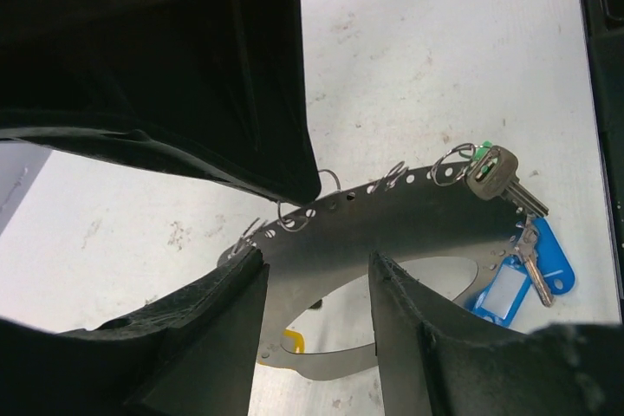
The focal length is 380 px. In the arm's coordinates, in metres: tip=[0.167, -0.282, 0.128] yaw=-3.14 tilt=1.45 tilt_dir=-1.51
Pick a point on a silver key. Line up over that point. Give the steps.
Silver key: pixel (490, 179)
Spot straight below the gripper: (314, 255)
Offset right in the image ≈ 0.071 m
Offset up in the image ≈ 0.035 m
Image right, in the arm's axes = (cos(yaw), sin(yaw)) = (cos(-3.14), sin(-3.14)) = (-1.000, -0.002)
Image up, in the arm's axes = (-sin(yaw), cos(yaw)) = (0.002, -1.000)
Move = offset right × image right + offset up × image up = 0.071 × (-1.000, -0.002) + 0.035 × (0.002, -1.000) = (-0.071, -0.035) m
Target = tip + move = (0.167, -0.282) + (-0.071, -0.035) = (0.096, -0.317) m
Distance to move = √((-0.071)² + (-0.035)²) = 0.079 m
Lined up already (within 0.02 m)? 0.079 ≥ 0.02, so no
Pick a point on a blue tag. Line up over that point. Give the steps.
Blue tag: pixel (498, 302)
Spot straight below the gripper: (314, 255)
Offset right in the image ≈ 0.065 m
Offset up in the image ≈ 0.008 m (measured in the arm's xy plane; from this camera angle, the point appears below the landing spot)
Image right, in the arm's axes = (cos(yaw), sin(yaw)) = (cos(-3.14), sin(-3.14)) = (-1.000, -0.002)
Image up, in the arm's axes = (-sin(yaw), cos(yaw)) = (0.002, -1.000)
Move = offset right × image right + offset up × image up = 0.065 × (-1.000, -0.002) + 0.008 × (0.002, -1.000) = (-0.065, -0.008) m
Target = tip + move = (0.167, -0.282) + (-0.065, -0.008) = (0.102, -0.290) m
Distance to move = √((-0.065)² + (-0.008)²) = 0.065 m
Lined up already (within 0.02 m)? 0.065 ≥ 0.02, so no
